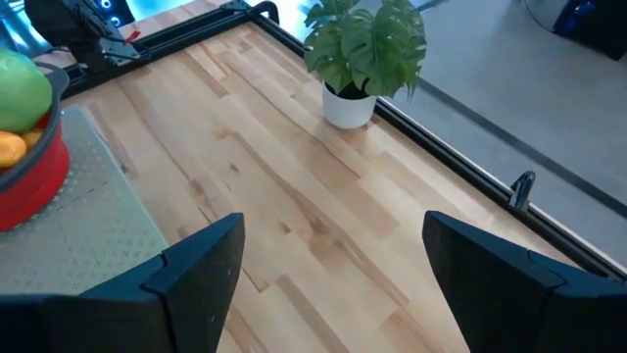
Question: Would the centre of the photo get closer to the fruit seen at (x=14, y=148) if the fruit seen at (x=14, y=148) were nudged slightly leftward?
Answer: no

Question: If you were moving the green ball seen at (x=24, y=84) instead, would you move it right or left, as the camera sees it, to put it dead centre?
Answer: right

Question: Scanning the camera image from right to left, does the green ball seen at (x=24, y=84) show up earlier than the gripper?
Answer: no

Question: Would turning the camera left reduce the error in centring the fruit seen at (x=14, y=148)?
Answer: yes

